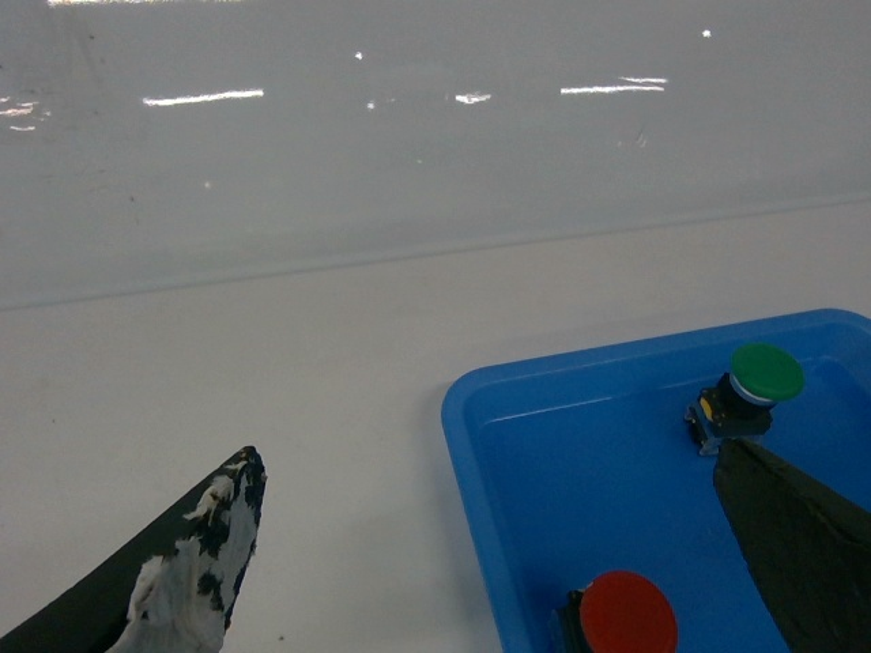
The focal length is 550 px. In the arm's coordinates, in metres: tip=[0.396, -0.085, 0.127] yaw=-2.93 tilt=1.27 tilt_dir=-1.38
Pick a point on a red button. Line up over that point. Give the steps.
Red button: pixel (628, 618)
Where the gripper would land: below the picture
Error right in the picture: about 0.068 m
Error up in the picture: about 0.011 m
Picture right, in the arm's axes = (cos(yaw), sin(yaw)) = (cos(-2.93), sin(-2.93)) = (-0.978, -0.210)
Picture up, in the arm's axes = (-sin(yaw), cos(yaw)) = (0.210, -0.978)
Move = error right * picture right + error up * picture up = 0.068 * (-0.978, -0.210) + 0.011 * (0.210, -0.978) = (-0.064, -0.025) m
New position = tip + move = (0.396, -0.085) + (-0.064, -0.025) = (0.332, -0.110) m
Distance to move = sqrt((-0.064)^2 + (-0.025)^2) = 0.069 m
Already lined up (within 0.02 m)? 0.069 >= 0.02, so no
